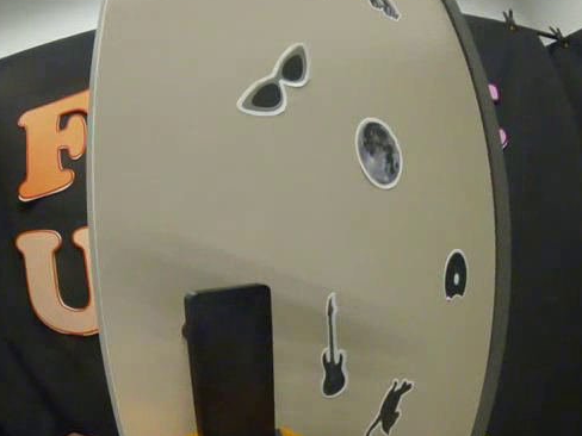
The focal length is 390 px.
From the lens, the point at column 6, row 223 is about 84.5 cm away.
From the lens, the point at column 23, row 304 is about 81.6 cm away.
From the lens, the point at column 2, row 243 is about 83.7 cm away.
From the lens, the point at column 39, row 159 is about 86.6 cm away.
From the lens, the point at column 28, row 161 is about 86.8 cm away.
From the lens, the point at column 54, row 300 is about 80.9 cm away.
